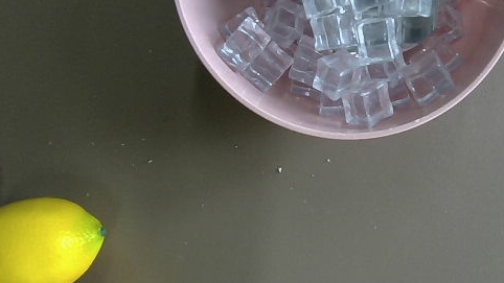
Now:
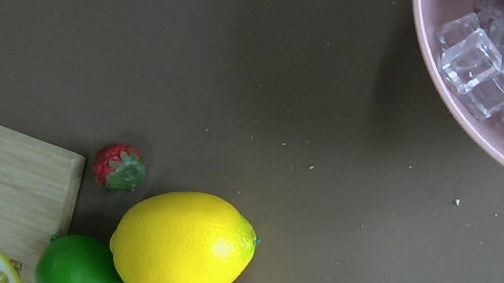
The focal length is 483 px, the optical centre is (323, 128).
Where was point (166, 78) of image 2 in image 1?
[6, 101]
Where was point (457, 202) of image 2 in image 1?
[279, 169]
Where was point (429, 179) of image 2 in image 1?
[253, 154]
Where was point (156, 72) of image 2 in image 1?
out of view
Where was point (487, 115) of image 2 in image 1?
[270, 88]
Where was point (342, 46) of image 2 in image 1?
[162, 51]
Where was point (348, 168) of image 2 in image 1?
[183, 156]
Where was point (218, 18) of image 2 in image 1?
[47, 40]
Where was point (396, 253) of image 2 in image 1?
[235, 223]
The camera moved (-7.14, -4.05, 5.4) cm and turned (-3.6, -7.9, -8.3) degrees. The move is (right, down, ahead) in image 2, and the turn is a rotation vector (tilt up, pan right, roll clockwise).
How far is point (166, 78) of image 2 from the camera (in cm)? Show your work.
Match in image 1: (6, 101)
Lens distortion: small
Without the rotation = (6, 101) rotated by (3.6, 7.9, 8.3) degrees = (100, 36)
Parallax in x = 100 - 166 = -66 px
Pixels from centre = 100 - 323 = -223 px
Depth = (focal length × move right - pixels from centre × move ahead) / parallax = (483 × (-7.14) - (-223) × 5.4) / (-66) = (-3448.62 - (-1204.2)) / (-66) = -2244.42 / (-66) = 34.0 cm
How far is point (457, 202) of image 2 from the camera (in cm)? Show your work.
Match in image 1: (279, 169)
Lens distortion: small
Without the rotation = (279, 169) rotated by (3.6, 7.9, 8.3) degrees = (342, 137)
Parallax in x = 342 - 457 = -115 px
Pixels from centre = 342 - 323 = 19 px
Depth = (focal length × move right - pixels from centre × move ahead) / parallax = (483 × (-7.14) - 19 × 5.4) / (-115) = (-3448.62 - 102.6) / (-115) = -3551.22 / (-115) = 30.9 cm
